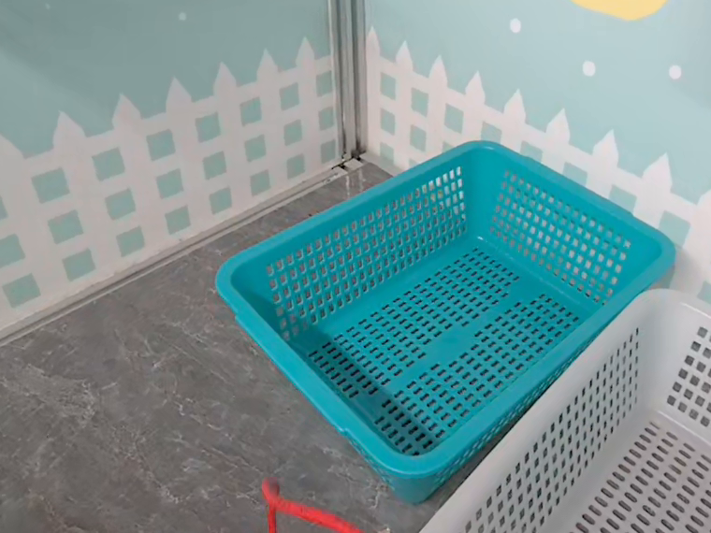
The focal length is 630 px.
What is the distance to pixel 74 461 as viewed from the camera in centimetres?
55.4

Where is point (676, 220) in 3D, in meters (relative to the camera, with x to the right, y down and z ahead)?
(0.323, -0.044, 0.589)

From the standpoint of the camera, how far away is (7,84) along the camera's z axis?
63.4 cm

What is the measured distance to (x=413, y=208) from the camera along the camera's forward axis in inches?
26.12

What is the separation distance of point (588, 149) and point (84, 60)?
1.708 feet

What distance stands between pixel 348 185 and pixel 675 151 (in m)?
0.43

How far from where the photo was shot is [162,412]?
0.58 metres

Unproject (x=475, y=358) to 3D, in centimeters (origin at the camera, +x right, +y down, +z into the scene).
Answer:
(11.9, 8.2, 59.9)

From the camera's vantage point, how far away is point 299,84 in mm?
847

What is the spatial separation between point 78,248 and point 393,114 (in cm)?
41.5

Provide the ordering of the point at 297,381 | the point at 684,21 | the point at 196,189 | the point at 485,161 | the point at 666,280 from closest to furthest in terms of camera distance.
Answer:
1. the point at 297,381
2. the point at 684,21
3. the point at 666,280
4. the point at 485,161
5. the point at 196,189

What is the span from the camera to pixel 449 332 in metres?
0.63

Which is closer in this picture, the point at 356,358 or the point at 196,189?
the point at 356,358

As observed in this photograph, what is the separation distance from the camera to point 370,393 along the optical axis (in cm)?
57.8

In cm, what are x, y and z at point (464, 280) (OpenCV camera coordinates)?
(12.4, 1.4, 68.1)

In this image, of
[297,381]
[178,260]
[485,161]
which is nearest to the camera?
[297,381]

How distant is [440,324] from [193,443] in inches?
9.77

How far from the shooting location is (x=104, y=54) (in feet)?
2.21

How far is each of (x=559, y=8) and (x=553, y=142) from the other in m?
0.14

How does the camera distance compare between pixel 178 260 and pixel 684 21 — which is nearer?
pixel 684 21

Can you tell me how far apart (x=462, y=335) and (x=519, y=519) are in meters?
0.21

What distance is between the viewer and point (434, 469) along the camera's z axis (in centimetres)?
40.1

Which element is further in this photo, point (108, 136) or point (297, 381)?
point (108, 136)
